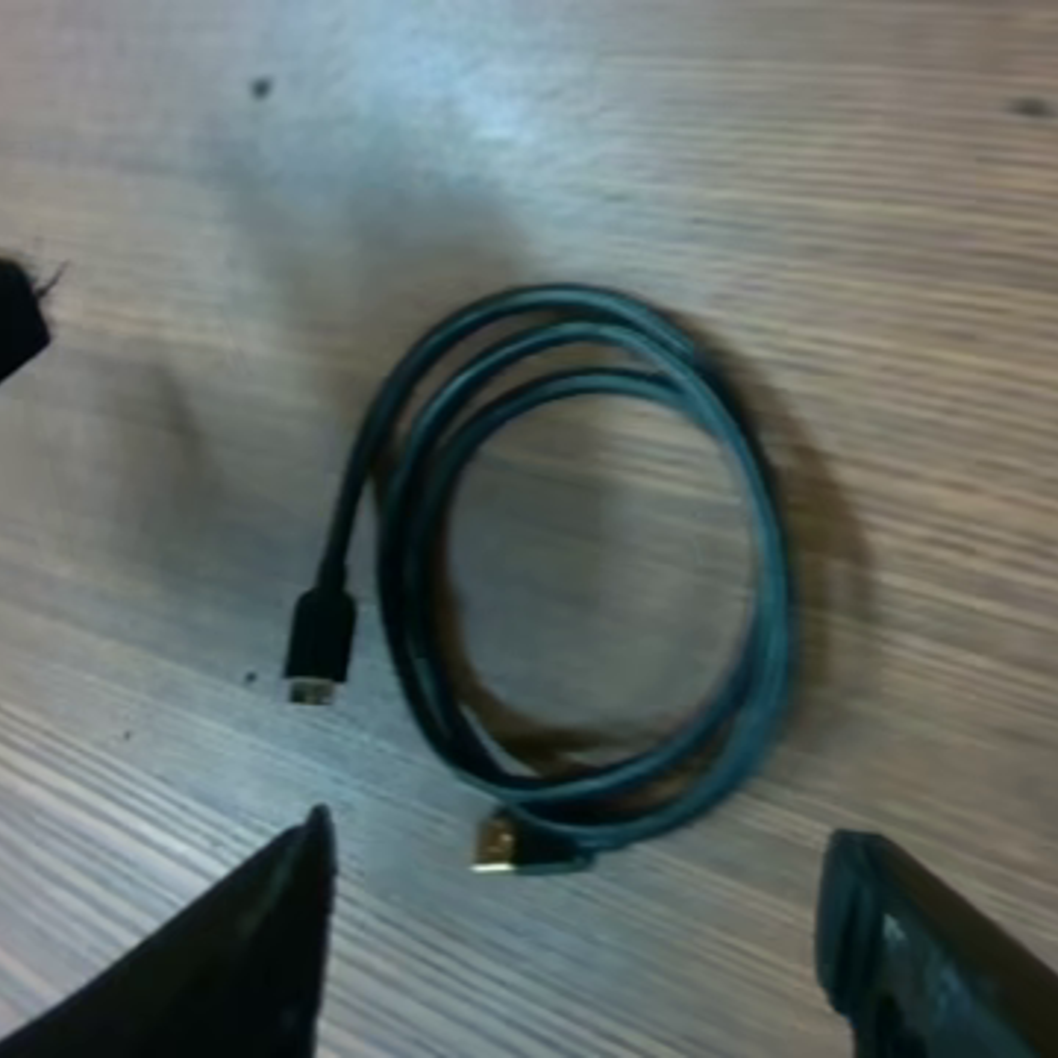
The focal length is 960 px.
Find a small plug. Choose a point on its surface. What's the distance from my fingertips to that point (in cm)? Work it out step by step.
Where the fingertips would meet: pixel (588, 876), depth ≈ 9.5 cm
Small plug: pixel (327, 612), depth ≈ 22.3 cm
Ahead = object depth − fingertip depth = 22.3 − 9.5 = 12.8 cm
Right of the fingertips ≈ -6.1 cm
Down from the fingertips ≈ -1.5 cm
Straight-line distance = √(ahead² + right² + down²) = √(12.8² + (-6.1)² + (-1.5)²) = 14.3 cm
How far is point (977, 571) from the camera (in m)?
0.181
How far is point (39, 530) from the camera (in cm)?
28.7
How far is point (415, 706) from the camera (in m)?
0.228
